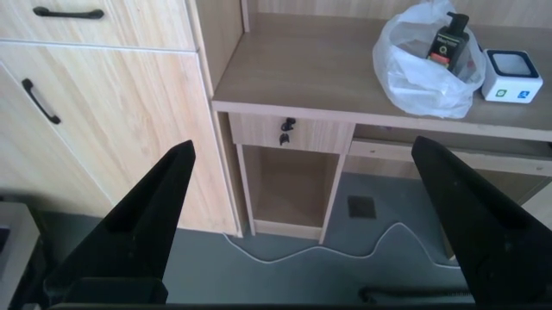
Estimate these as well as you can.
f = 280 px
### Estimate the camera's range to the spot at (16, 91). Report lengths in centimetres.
Approximately 66.2 centimetres.

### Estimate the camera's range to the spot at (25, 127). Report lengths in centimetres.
Approximately 74.9 centimetres.

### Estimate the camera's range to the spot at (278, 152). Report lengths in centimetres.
Approximately 122.7 centimetres.

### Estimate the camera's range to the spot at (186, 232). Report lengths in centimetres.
Approximately 112.5 centimetres.

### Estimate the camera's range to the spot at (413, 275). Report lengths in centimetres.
Approximately 104.8 centimetres.

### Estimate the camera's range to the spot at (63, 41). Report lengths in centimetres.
Approximately 55.6 centimetres.

